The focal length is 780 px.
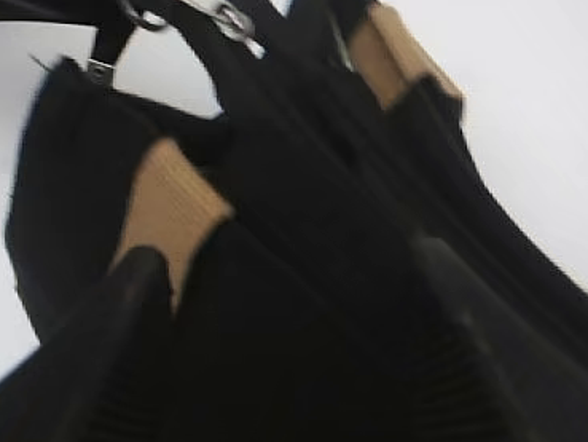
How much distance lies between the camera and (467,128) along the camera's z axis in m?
0.422

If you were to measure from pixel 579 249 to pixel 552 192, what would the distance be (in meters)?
0.033

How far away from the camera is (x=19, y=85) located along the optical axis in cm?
39.1

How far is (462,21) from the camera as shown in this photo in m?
0.442

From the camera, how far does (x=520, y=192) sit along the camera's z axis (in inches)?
16.37

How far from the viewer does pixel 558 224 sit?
41.4 cm

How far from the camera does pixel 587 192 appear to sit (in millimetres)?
422

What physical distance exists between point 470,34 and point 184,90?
16.7cm

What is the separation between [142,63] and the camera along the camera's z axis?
405mm

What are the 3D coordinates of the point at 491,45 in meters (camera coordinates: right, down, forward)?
(0.113, -0.100, 0.440)

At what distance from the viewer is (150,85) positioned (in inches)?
15.85

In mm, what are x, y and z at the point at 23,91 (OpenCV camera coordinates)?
(-136, -65, 390)

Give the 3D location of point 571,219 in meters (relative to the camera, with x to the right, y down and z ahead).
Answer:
(0.147, -0.001, 0.416)

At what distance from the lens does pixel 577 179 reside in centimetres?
42.3
